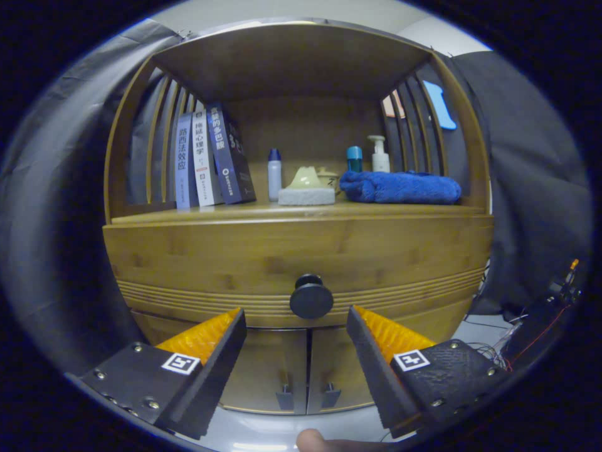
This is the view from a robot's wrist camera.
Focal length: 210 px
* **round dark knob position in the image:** (311, 297)
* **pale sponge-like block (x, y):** (308, 193)
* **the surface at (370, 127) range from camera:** 51.7 centimeters
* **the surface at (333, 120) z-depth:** 51.3 centimeters
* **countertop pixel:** (243, 213)
